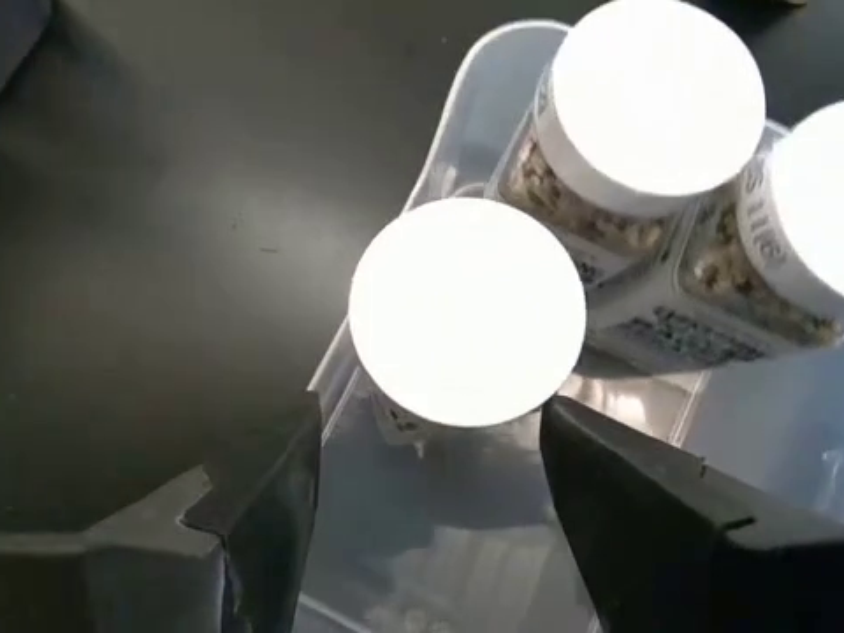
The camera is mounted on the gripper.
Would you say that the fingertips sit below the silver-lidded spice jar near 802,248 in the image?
Yes.
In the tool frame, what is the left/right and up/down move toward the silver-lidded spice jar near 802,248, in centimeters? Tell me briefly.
Go 7.3 centimeters to the right and 3.0 centimeters up.
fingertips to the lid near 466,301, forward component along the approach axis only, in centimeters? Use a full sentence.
The forward offset of the lid near 466,301 from the gripper's fingertips along the approach axis is 0.5 centimeters.
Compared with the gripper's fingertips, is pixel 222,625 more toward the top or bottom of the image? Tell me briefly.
Pixel 222,625 is closer to the bottom edge than the gripper's fingertips.
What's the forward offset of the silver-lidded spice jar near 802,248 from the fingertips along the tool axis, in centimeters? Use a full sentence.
For the fingertips to be even with the silver-lidded spice jar near 802,248, the arm must advance 1.4 centimeters.
